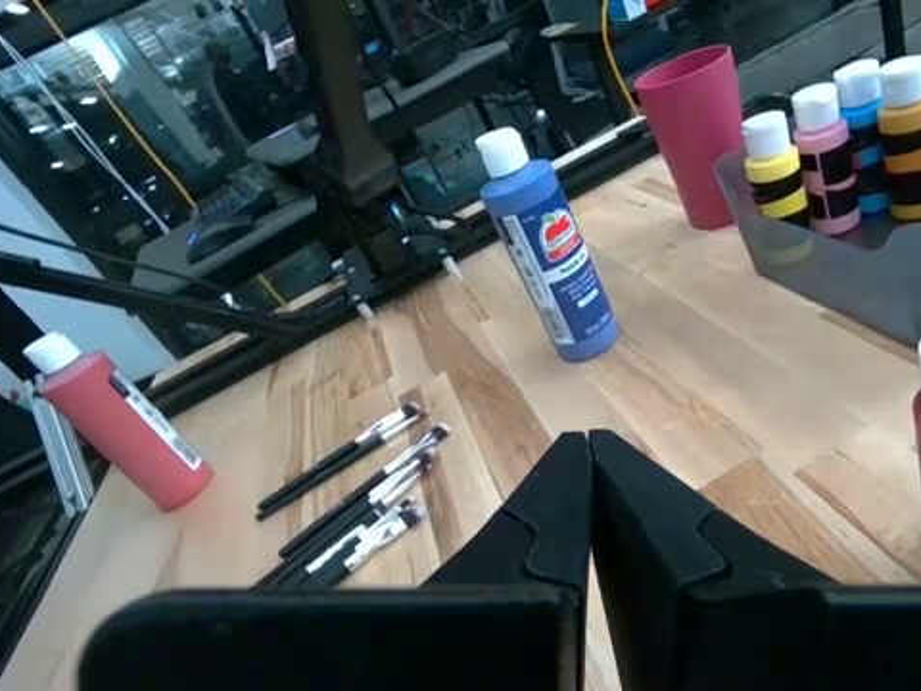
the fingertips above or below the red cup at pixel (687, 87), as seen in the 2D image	Below.
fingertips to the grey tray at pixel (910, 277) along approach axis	20 centimeters.
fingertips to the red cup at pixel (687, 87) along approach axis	40 centimeters.
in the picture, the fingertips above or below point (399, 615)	Above.
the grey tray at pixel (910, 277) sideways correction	Right: 17 centimeters.
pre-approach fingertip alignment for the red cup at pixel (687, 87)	Right: 10 centimeters, then up: 8 centimeters.
